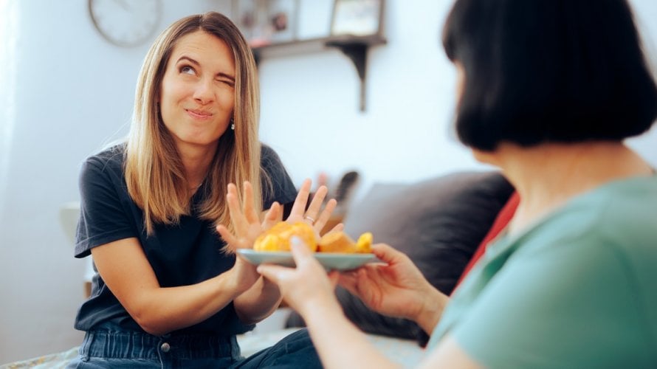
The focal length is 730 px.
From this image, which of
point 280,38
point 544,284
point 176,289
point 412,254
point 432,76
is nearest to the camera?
point 544,284

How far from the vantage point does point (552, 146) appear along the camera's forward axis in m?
0.80

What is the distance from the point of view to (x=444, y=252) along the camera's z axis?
83.0 inches

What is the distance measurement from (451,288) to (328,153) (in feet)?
3.91

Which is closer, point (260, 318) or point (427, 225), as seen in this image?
point (260, 318)

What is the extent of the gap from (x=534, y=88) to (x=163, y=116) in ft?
3.39

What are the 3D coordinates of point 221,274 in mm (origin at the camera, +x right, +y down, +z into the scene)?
(-197, 167, 1341)

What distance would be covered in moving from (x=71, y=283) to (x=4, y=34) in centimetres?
105

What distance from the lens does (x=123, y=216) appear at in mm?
1521

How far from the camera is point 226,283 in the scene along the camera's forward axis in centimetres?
131

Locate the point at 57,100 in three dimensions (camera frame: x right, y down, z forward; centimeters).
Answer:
(-112, -35, 299)

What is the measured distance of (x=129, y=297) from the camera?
4.73 ft

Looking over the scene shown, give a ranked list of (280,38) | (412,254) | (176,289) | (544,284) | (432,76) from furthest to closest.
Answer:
(280,38) > (432,76) > (412,254) > (176,289) > (544,284)

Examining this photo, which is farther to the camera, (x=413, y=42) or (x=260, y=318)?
(x=413, y=42)

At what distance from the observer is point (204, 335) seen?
155 cm

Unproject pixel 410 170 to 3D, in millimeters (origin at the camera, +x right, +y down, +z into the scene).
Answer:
(316, -55, 2785)

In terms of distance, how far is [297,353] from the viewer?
146 cm

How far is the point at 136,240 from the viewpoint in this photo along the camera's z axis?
4.92 ft

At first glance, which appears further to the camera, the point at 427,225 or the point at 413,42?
the point at 413,42

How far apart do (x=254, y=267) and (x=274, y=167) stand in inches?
20.0

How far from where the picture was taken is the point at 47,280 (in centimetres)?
297

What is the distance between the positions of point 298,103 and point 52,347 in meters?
1.47

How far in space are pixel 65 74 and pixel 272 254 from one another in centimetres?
234
